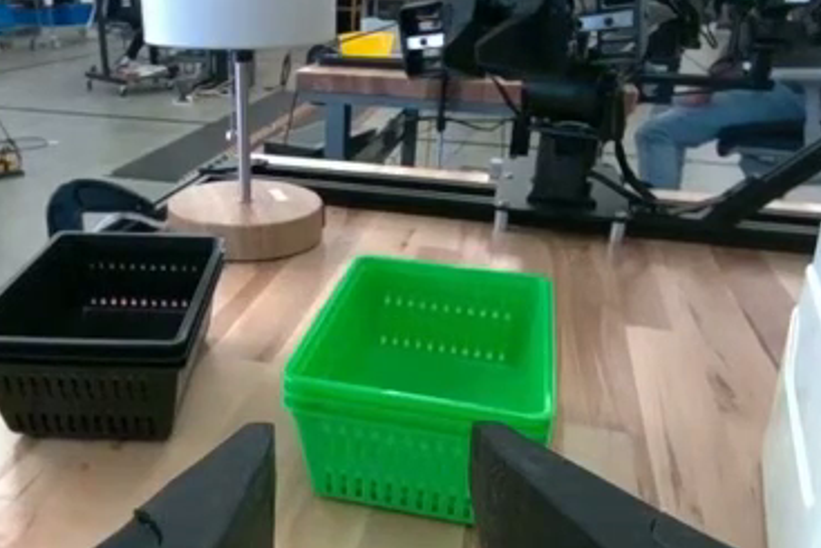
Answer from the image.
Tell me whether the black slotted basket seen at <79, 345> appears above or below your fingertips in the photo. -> above
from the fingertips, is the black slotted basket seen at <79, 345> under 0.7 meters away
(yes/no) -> yes
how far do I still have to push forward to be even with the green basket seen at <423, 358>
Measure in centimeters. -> roughly 31.6 centimeters
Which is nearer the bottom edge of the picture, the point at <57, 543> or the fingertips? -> the point at <57, 543>
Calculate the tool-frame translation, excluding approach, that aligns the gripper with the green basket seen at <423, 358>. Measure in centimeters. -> right by 5.4 centimeters and down by 11.1 centimeters
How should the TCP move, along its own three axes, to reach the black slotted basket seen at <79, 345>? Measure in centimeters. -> left by 12.7 centimeters, down by 7.1 centimeters and forward by 23.4 centimeters
